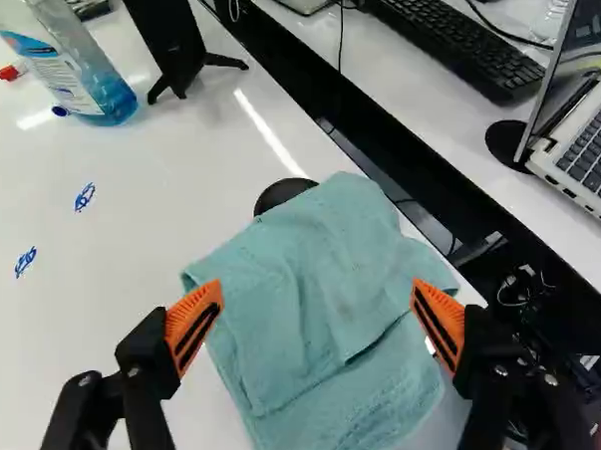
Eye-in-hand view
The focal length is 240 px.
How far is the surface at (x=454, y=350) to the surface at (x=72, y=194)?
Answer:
approximately 39.5 centimetres
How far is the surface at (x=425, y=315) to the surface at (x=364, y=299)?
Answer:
approximately 4.4 centimetres
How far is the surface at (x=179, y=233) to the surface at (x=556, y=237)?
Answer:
approximately 39.3 centimetres
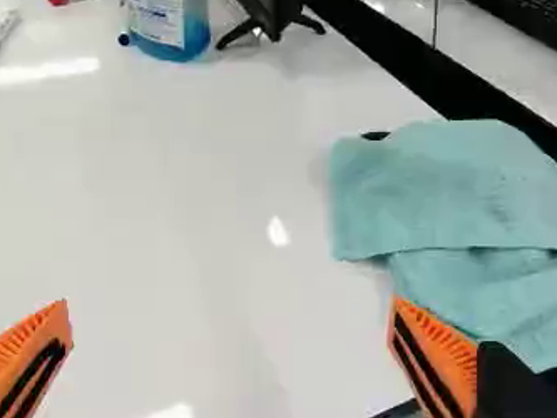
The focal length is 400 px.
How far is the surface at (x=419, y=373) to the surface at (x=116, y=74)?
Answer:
approximately 44.9 centimetres
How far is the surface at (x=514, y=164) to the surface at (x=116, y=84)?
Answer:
approximately 40.1 centimetres
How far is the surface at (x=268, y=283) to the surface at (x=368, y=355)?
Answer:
approximately 8.0 centimetres
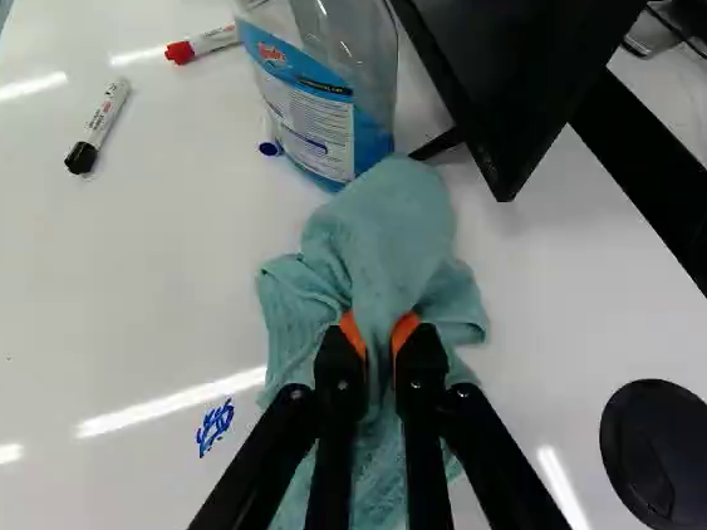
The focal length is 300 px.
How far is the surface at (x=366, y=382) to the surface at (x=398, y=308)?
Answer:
approximately 4.0 centimetres
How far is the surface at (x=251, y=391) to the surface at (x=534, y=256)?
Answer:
approximately 22.7 centimetres
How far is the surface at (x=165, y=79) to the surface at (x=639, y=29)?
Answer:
approximately 53.7 centimetres
